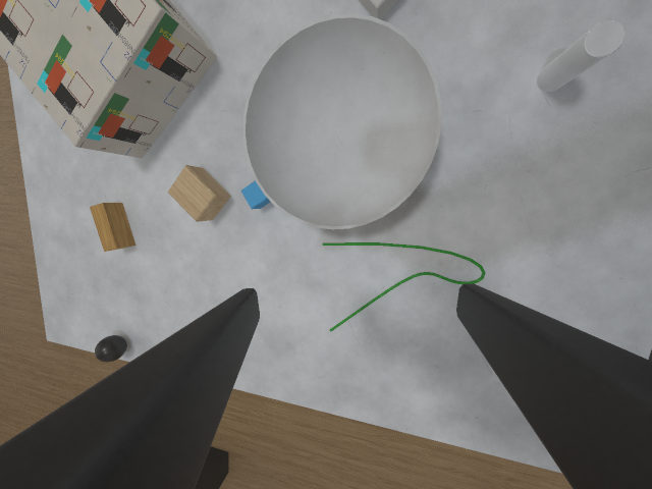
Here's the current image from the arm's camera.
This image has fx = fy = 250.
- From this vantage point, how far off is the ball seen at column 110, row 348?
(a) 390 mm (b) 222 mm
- (a) 390 mm
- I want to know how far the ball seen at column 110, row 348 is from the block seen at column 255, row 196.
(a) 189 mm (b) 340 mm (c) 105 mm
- (b) 340 mm
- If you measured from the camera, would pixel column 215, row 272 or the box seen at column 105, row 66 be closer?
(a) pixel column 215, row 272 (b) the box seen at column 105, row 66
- (b) the box seen at column 105, row 66
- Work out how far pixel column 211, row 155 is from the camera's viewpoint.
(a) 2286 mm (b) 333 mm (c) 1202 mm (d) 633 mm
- (b) 333 mm
